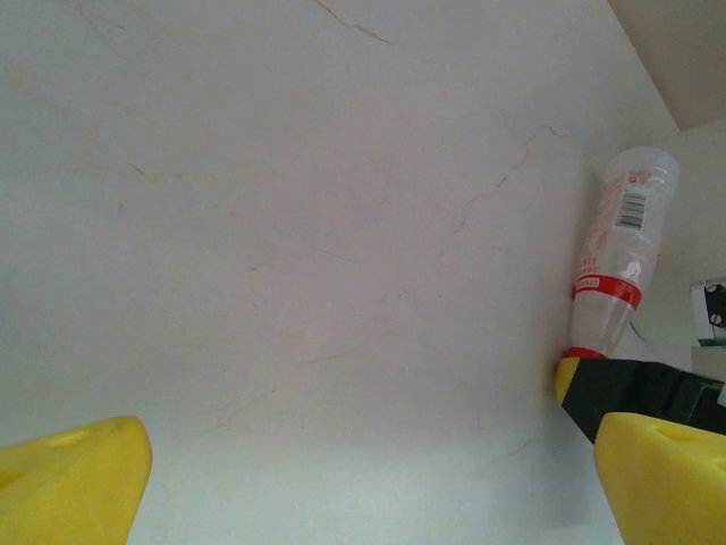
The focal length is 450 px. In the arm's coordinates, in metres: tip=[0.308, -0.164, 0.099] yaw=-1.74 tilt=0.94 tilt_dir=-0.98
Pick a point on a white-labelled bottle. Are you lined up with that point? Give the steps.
White-labelled bottle: at (618, 256)
Going straight down, the gripper lands at: (200, 400)
Error right in the image: about 0.331 m
Error up in the image: about 0.083 m
Image right, in the arm's axes = (cos(yaw), sin(yaw)) = (cos(-1.74), sin(-1.74)) = (-0.168, -0.986)
Image up, in the arm's axes = (-sin(yaw), cos(yaw)) = (0.986, -0.168)
Move = error right * image right + error up * image up = 0.331 * (-0.168, -0.986) + 0.083 * (0.986, -0.168) = (0.026, -0.340) m
Goal = tip + move = (0.308, -0.164) + (0.026, -0.340) = (0.334, -0.504) m
Length of the move = sqrt(0.026^2 + (-0.340)^2) = 0.341 m
Lined up (within 0.02 m)? 0.341 >= 0.02, so no
